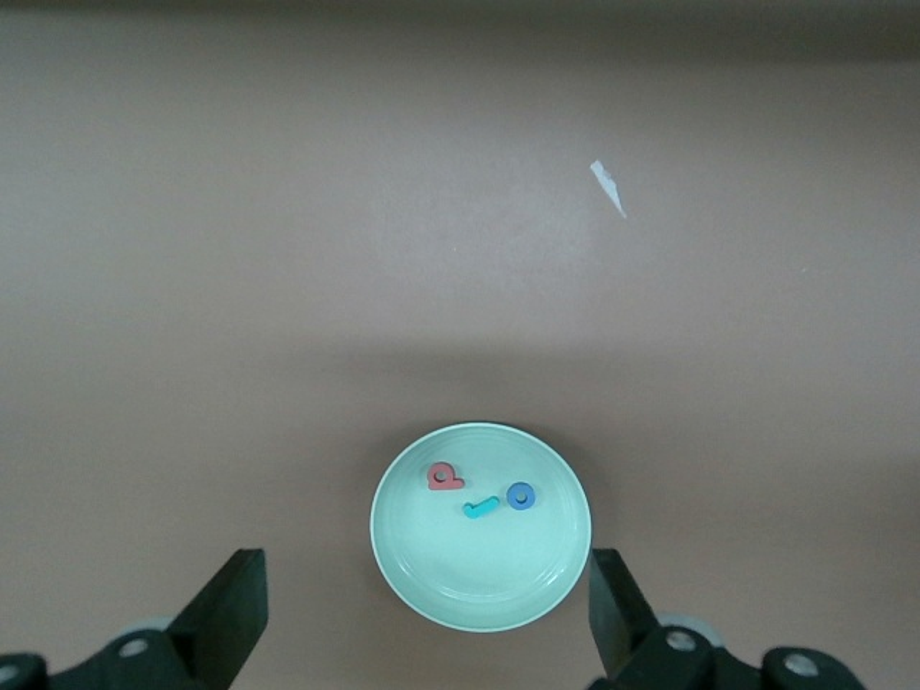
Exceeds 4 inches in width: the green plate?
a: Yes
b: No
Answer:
a: Yes
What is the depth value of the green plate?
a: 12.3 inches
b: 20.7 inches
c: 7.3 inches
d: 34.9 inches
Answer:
b: 20.7 inches
